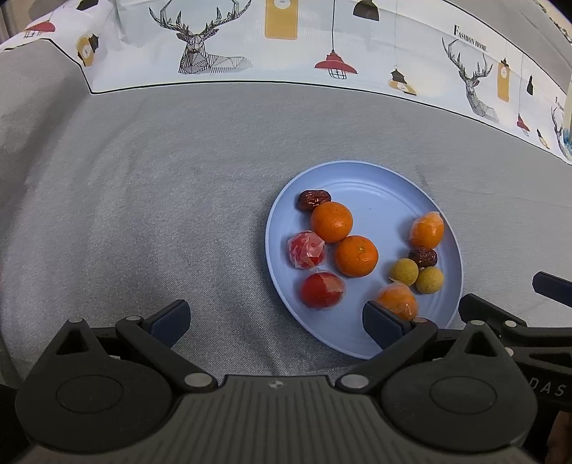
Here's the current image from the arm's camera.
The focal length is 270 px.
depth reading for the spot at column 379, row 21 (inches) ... 14.6
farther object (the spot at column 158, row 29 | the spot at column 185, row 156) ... spot at column 158, row 29
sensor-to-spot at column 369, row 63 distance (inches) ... 16.2
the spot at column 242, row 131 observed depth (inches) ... 12.1
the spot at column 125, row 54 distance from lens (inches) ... 13.7
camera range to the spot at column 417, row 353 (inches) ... 2.8
